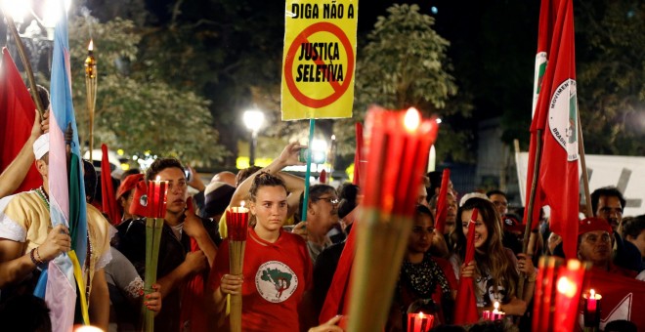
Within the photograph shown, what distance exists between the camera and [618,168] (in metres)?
13.7

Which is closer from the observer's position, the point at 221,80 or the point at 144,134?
the point at 144,134

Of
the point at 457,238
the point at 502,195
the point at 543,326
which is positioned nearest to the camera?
the point at 543,326

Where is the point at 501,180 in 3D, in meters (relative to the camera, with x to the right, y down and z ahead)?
(6.90, 0.54, 36.44)

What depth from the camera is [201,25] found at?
39.5 m

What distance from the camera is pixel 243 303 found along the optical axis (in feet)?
18.3

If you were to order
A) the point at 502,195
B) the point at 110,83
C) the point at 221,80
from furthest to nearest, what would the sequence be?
the point at 221,80
the point at 110,83
the point at 502,195

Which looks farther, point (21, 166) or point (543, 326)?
point (21, 166)

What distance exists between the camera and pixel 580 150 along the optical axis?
25.6ft

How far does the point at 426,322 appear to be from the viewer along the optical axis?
3.99m

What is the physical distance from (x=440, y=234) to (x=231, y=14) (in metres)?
31.6

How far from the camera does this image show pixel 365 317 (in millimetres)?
1642

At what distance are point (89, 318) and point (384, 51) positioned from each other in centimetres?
2646

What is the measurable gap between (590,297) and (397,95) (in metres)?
26.8

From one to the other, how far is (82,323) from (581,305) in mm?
2991

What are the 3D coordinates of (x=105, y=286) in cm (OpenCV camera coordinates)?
(-120, 67, 523)

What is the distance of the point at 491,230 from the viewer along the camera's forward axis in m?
6.76

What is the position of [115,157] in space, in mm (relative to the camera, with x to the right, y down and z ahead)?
(-5916, -238, 27125)

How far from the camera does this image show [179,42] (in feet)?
117

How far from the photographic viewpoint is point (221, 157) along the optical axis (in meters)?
35.7

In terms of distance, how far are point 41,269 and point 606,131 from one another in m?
27.7

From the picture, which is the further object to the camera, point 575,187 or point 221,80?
point 221,80

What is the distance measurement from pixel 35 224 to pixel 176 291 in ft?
4.59
